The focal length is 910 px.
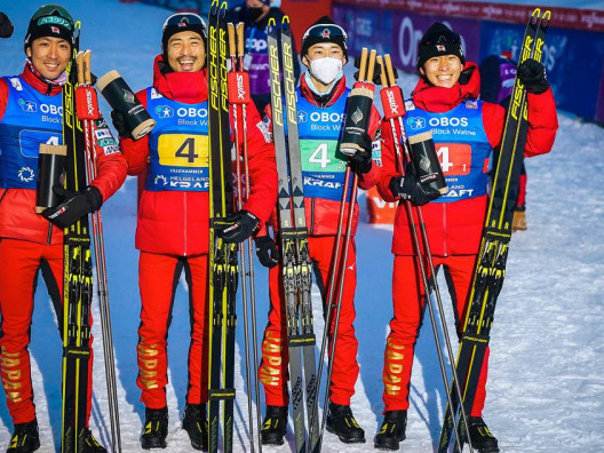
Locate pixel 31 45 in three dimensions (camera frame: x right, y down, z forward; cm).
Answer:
(-127, -85, 427)

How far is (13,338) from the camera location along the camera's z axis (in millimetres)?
4286

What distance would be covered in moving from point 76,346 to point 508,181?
2.18 m

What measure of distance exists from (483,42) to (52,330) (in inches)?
444

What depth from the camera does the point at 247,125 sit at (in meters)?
4.51

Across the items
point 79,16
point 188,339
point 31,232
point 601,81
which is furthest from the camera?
point 79,16

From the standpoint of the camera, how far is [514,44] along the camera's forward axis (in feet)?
47.1

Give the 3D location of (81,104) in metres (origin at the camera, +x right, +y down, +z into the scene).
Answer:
(-1.01, -0.56, 4.18)

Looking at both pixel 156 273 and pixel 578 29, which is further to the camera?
pixel 578 29

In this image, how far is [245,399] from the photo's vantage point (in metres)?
5.24

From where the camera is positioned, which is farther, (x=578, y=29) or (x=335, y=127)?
(x=578, y=29)

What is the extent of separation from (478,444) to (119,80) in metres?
2.45

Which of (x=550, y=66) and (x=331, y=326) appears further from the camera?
(x=550, y=66)

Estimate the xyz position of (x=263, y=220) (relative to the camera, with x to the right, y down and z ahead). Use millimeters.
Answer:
(-181, -30, 4326)

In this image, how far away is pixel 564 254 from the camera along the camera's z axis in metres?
7.86

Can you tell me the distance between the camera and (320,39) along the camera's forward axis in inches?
174

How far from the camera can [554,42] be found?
44.9ft

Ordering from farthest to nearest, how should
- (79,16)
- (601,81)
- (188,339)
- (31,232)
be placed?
(79,16), (601,81), (188,339), (31,232)

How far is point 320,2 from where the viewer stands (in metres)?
21.3

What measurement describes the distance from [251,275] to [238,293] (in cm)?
218

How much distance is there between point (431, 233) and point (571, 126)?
30.3ft

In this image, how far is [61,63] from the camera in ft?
14.1

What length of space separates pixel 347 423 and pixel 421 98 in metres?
1.67
